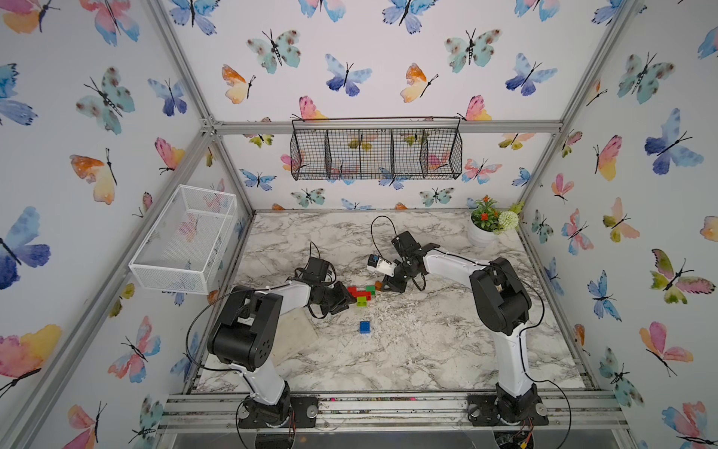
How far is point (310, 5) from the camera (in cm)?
72.4
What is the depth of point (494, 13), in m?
0.738
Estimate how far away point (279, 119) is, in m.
0.953
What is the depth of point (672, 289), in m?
0.621
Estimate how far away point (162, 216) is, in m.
0.674
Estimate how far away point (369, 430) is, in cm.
73.1
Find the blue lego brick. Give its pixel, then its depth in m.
(365, 326), 0.895 m
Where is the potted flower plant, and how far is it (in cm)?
(485, 223), 100.7 cm
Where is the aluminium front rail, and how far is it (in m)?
(178, 413), 0.764 m
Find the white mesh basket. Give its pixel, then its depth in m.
(189, 240), 0.885 m
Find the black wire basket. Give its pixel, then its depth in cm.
(339, 147), 99.2 cm
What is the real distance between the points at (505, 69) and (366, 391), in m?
1.024
